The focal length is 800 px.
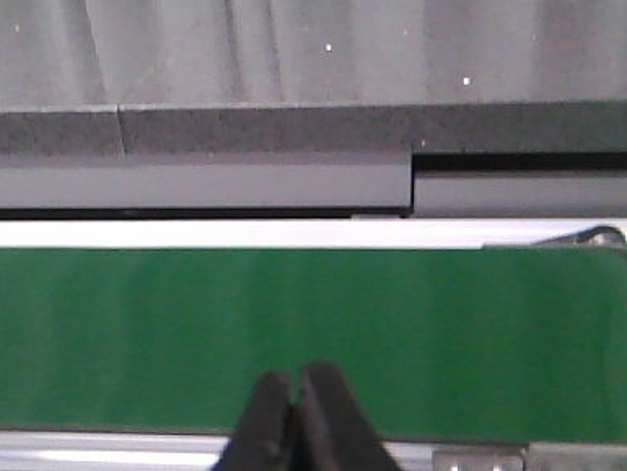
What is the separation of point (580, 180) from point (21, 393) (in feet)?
1.424

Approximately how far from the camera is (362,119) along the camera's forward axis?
1.914ft

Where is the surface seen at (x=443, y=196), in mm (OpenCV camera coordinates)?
(101, -30, 625)

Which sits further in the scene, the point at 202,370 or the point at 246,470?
the point at 202,370

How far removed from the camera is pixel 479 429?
31.3 cm

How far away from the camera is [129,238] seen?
0.622 metres

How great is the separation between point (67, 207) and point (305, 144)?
21.2 centimetres

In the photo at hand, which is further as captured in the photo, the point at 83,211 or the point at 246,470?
the point at 83,211

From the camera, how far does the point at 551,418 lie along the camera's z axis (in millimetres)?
317

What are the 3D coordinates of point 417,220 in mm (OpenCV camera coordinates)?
(81, -11, 625)

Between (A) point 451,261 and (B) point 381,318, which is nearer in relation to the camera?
(B) point 381,318

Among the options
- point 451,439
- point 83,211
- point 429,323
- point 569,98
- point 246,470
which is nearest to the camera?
point 246,470

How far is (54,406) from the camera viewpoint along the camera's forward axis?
13.16 inches

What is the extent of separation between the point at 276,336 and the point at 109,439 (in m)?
0.089

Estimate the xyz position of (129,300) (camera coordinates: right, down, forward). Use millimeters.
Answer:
(-93, 33, 404)

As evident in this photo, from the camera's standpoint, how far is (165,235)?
2.040 feet

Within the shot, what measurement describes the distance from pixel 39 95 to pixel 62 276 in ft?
0.850

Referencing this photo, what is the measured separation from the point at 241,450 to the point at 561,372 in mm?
277

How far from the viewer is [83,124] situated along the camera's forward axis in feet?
1.981

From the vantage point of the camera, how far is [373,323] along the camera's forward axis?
14.91 inches

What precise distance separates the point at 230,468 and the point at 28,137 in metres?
0.576

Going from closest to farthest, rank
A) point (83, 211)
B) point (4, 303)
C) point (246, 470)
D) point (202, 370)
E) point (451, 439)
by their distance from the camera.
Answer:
point (246, 470) < point (451, 439) < point (202, 370) < point (4, 303) < point (83, 211)

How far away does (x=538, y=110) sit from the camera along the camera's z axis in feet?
1.863
